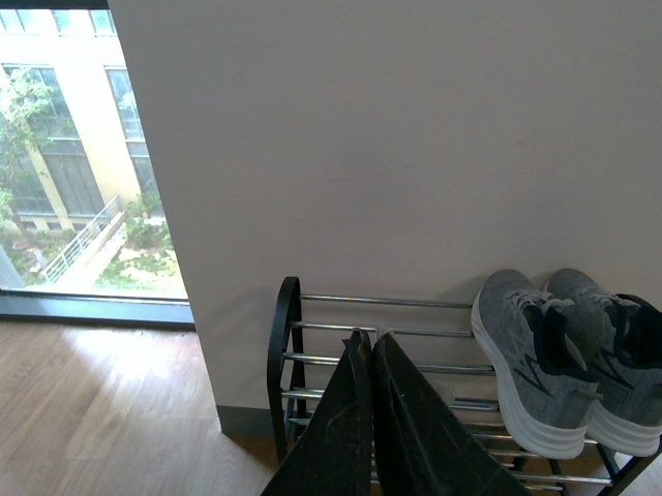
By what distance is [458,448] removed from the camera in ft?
0.21

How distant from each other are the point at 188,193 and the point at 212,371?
1.234 ft

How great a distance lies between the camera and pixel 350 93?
473mm

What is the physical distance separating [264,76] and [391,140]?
0.543 feet

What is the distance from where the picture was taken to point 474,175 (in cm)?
51.7

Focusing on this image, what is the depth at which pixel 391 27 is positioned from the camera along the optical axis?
0.43 m

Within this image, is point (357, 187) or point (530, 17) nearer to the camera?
point (530, 17)

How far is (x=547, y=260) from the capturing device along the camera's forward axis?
57.8 cm

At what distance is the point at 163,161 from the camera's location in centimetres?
53.9

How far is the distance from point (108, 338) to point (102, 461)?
16.68 inches

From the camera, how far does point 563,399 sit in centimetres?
37.9

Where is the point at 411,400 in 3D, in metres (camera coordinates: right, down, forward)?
(0.014, 0.026, 0.073)

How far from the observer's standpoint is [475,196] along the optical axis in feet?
1.75

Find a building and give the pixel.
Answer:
[62, 155]

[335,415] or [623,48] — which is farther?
[623,48]

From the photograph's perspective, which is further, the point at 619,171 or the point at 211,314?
the point at 211,314

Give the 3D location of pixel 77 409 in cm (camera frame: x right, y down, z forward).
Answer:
(-64.1, 39.5, 103.5)

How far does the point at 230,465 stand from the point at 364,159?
2.475 ft
